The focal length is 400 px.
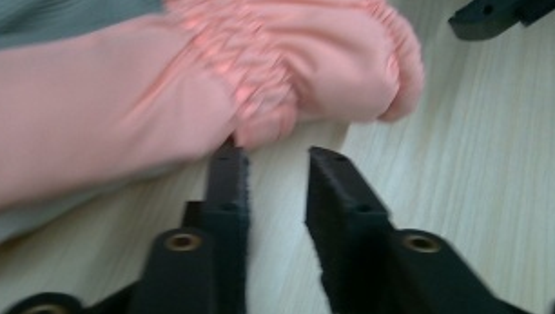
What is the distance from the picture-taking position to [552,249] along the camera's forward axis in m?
0.167

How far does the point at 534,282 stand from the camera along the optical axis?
6.28 inches

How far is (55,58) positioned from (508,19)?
0.150m

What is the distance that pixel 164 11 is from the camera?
0.369ft

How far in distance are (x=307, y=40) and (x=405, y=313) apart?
7.9 centimetres

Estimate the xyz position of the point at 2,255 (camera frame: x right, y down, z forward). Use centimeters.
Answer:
(-8.2, 2.9, 11.0)

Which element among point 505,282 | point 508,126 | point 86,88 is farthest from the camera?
point 508,126

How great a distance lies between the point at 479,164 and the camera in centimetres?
17.0

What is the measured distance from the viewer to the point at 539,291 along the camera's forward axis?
15.9cm

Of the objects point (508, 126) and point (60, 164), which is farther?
point (508, 126)

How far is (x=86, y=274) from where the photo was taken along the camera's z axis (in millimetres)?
115

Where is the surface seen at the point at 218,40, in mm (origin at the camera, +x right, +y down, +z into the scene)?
(-17, -34, 113)

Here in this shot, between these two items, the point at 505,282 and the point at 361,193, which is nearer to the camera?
the point at 361,193

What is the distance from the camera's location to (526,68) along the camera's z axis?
7.77 inches

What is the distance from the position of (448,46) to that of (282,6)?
105 mm

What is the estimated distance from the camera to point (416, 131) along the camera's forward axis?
0.167 m

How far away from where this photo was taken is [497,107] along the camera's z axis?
18.4cm

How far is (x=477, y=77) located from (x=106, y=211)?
16.8 centimetres

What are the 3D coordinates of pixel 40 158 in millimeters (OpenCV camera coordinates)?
(-57, 0, 90)

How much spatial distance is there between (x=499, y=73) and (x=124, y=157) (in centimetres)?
17.4

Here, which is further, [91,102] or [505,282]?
[505,282]

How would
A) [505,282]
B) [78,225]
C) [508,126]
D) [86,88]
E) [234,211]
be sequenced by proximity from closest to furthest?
[234,211], [86,88], [78,225], [505,282], [508,126]

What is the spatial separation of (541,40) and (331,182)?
179mm
